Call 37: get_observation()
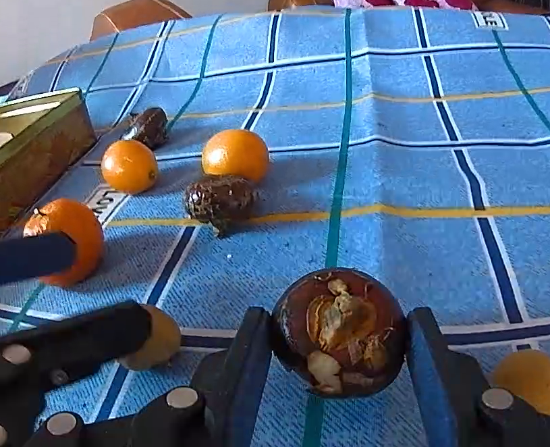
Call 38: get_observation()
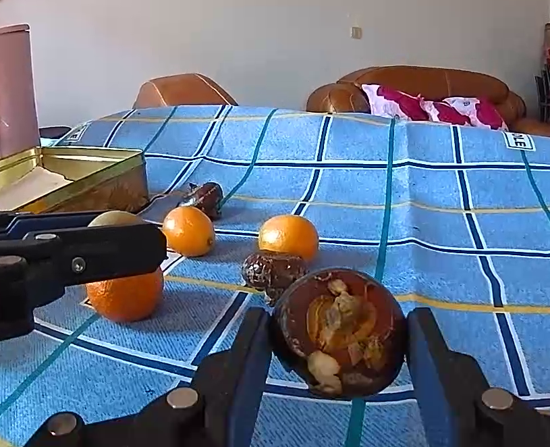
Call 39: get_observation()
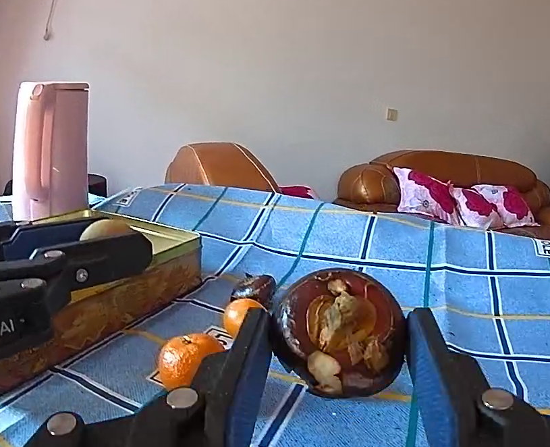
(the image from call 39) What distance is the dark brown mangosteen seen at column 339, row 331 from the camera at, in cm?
Looking through the camera, the dark brown mangosteen seen at column 339, row 331 is about 10.6 centimetres away.
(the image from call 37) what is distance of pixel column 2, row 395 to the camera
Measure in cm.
Relative to the camera, pixel column 2, row 395 sits at a depth of 7.7 centimetres.
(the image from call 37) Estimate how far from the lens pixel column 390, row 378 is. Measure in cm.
Pixel column 390, row 378 is at a depth of 10.6 centimetres.
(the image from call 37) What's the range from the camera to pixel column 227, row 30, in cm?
The camera depth at pixel column 227, row 30 is 43.2 centimetres.
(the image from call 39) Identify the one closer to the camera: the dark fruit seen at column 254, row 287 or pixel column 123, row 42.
Measured from the camera, the closer of the dark fruit seen at column 254, row 287 and pixel column 123, row 42 is the dark fruit seen at column 254, row 287.
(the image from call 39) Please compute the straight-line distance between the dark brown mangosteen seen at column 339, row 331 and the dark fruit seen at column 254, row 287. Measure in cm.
The estimated distance from the dark fruit seen at column 254, row 287 to the dark brown mangosteen seen at column 339, row 331 is 27.5 centimetres.
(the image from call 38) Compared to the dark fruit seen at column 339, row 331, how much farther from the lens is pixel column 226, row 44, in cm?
The depth offset of pixel column 226, row 44 relative to the dark fruit seen at column 339, row 331 is 243.5 centimetres.
